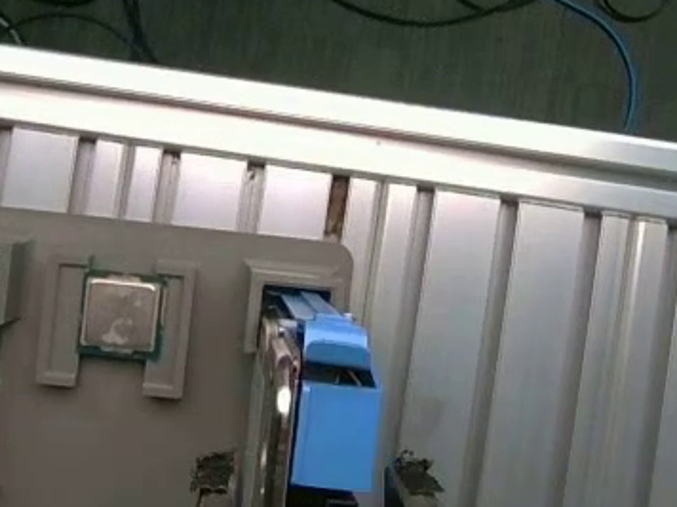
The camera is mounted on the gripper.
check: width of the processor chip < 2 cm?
no
